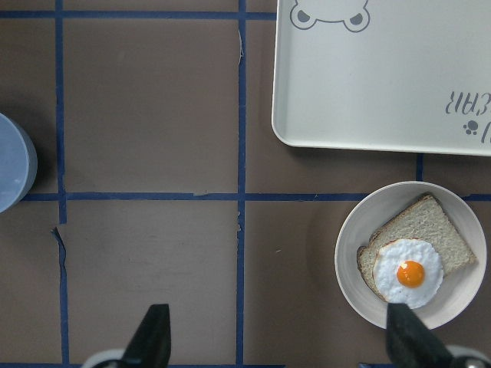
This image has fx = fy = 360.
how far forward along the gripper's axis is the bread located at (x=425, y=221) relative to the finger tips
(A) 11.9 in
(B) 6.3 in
A
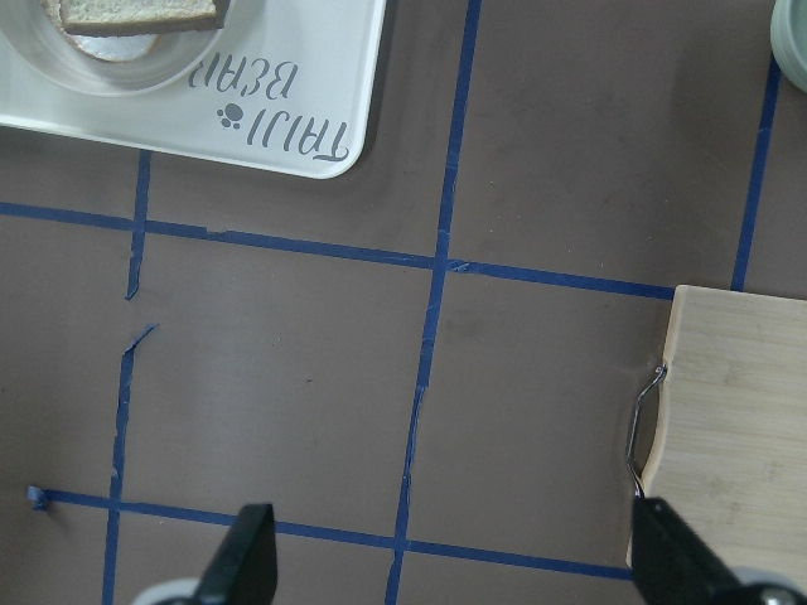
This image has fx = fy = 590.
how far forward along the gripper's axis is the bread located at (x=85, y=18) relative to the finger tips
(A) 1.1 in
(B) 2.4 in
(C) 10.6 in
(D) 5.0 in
C
